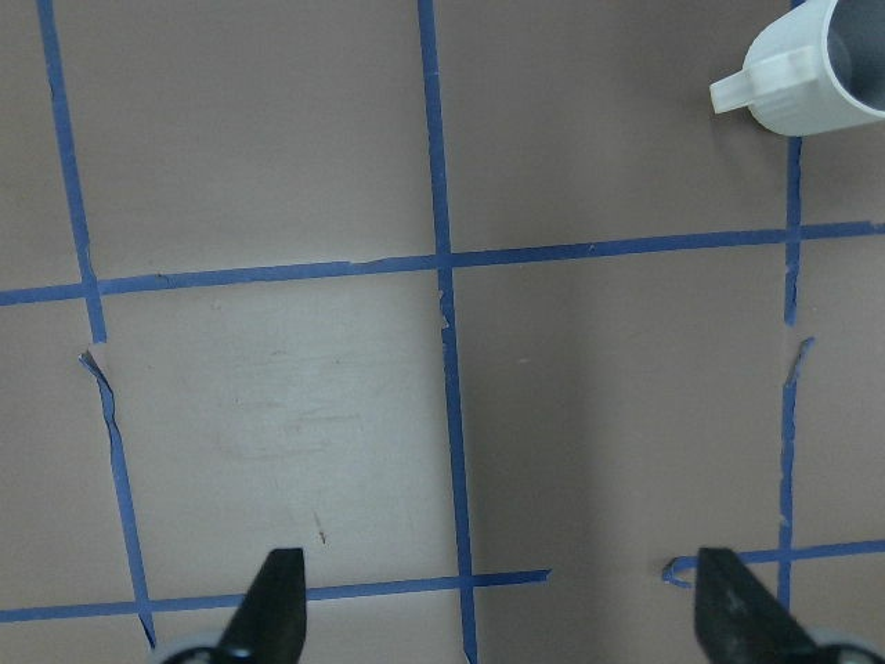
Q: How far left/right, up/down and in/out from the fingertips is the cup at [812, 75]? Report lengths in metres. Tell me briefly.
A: Roughly 0.179 m to the right, 0.173 m up and 0.199 m forward.
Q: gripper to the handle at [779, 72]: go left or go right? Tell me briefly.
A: Right!
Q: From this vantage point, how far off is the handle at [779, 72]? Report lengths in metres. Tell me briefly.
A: I'd say 0.343 m.
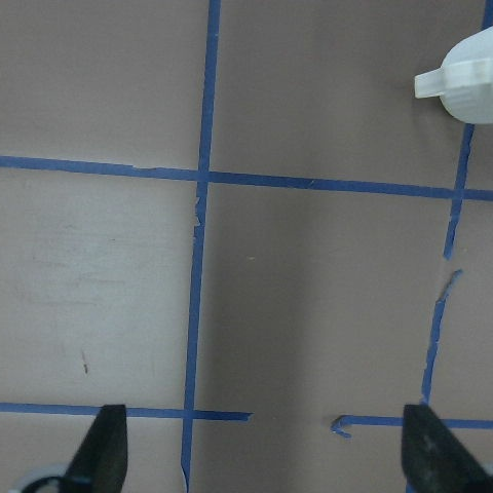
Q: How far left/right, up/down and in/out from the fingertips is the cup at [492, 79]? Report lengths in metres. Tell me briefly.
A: Roughly 0.178 m to the right, 0.157 m up and 0.202 m forward.
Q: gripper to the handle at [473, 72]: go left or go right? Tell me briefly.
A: Right!
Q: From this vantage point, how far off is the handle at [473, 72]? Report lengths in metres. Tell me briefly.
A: I'd say 0.346 m.
